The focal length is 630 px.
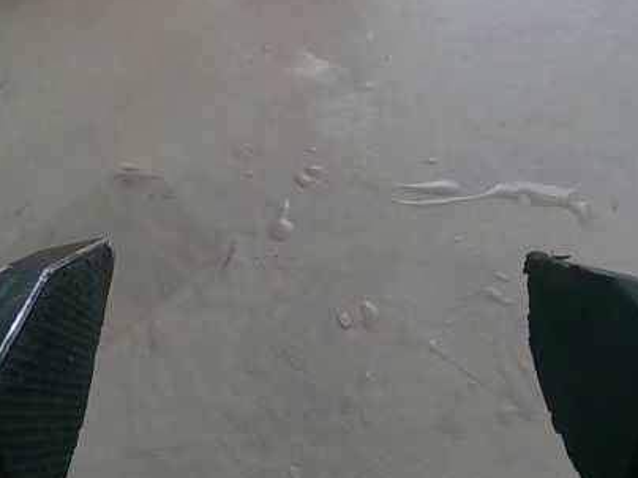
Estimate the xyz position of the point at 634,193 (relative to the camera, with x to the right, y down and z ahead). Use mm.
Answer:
(78, -11, 163)

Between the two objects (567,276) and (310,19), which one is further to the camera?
(310,19)

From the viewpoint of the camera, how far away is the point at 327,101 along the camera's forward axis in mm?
190

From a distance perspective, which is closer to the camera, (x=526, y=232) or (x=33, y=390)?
(x=33, y=390)

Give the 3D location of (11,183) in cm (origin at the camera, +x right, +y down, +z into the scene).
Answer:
(-8.9, -1.6, 17.3)

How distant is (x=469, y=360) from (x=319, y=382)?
0.106 ft

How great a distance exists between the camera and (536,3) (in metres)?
0.216

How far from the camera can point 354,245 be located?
0.516ft

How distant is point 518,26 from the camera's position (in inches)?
8.24

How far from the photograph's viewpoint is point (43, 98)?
196 millimetres

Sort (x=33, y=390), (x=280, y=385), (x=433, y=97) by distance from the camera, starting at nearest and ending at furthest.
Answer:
(x=33, y=390), (x=280, y=385), (x=433, y=97)

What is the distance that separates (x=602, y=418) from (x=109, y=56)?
187 mm

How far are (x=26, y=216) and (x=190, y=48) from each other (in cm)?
8.2

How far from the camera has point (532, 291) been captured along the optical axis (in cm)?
10.1

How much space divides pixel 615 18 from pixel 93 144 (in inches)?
6.65

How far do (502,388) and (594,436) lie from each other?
0.049 meters

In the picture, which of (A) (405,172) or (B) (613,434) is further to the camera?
(A) (405,172)

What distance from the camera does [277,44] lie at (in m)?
0.208

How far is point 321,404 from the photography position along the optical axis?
131mm

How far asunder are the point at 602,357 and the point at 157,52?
0.175 m

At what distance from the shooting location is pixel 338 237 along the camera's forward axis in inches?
6.26

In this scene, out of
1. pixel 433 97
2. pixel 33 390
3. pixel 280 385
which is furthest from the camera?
pixel 433 97

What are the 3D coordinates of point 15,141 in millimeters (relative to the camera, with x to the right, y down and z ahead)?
(-93, -30, 184)
